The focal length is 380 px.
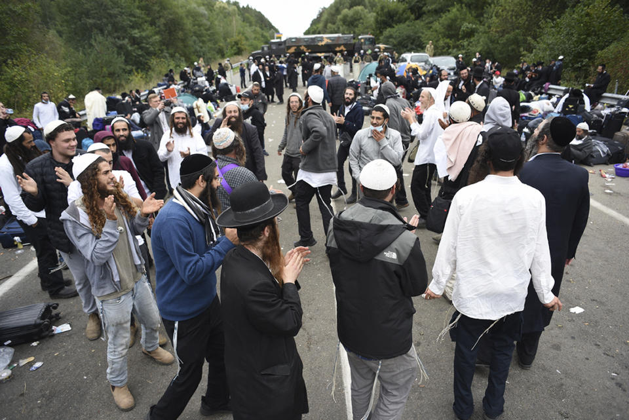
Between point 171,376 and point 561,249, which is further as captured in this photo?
point 171,376

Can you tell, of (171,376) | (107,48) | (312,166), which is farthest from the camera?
(107,48)

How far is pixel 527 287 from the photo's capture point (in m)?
2.63

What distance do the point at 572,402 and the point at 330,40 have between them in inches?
1649

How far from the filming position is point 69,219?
289cm

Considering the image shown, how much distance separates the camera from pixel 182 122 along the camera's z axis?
5637 mm

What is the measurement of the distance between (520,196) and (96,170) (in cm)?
308

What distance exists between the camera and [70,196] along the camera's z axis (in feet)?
10.8

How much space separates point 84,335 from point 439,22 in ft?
150

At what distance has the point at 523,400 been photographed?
3.06 meters

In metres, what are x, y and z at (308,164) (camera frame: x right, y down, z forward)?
(-0.09, -0.63, 5.18)

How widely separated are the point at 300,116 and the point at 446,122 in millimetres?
2312

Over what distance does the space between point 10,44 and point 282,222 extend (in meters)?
20.7

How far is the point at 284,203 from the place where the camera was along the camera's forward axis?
90.9 inches

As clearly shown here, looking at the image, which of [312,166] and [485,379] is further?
[312,166]

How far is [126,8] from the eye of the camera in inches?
1346

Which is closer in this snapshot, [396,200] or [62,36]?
[396,200]

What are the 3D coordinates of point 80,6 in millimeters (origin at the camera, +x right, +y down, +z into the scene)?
(-20117, -17549, 32312)

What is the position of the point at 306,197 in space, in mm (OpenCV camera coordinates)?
(-118, -179, 5398)

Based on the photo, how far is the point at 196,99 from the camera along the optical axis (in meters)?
13.5

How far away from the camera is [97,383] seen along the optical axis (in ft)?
11.5

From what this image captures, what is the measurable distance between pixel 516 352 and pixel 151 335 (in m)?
3.50

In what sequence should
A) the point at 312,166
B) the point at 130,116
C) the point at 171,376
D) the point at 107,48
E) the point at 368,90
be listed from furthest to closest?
the point at 107,48 → the point at 368,90 → the point at 130,116 → the point at 312,166 → the point at 171,376
